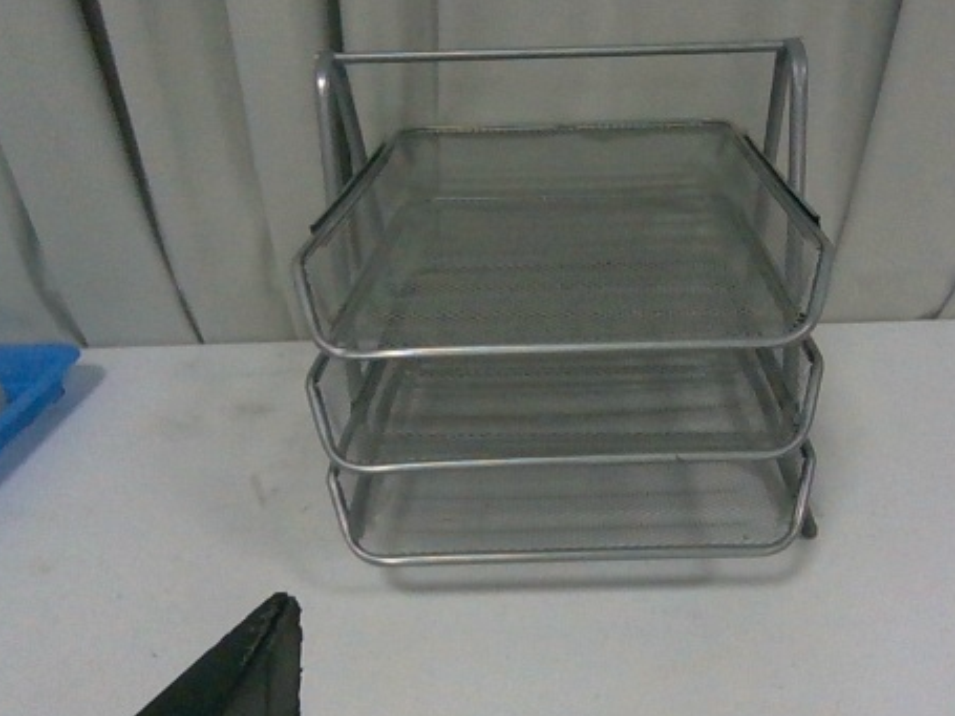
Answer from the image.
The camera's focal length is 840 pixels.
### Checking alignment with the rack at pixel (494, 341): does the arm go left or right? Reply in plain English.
The rack is positioned to the gripper's left.

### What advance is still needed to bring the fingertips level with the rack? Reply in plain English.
Counting only the direction the gripper points, the rack is ahead of the jaw tips by 27.7 cm.

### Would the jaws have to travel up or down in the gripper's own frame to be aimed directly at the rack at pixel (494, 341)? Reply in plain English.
To aim directly at the rack at pixel (494, 341), the end effector must shift, in its own frame, down.

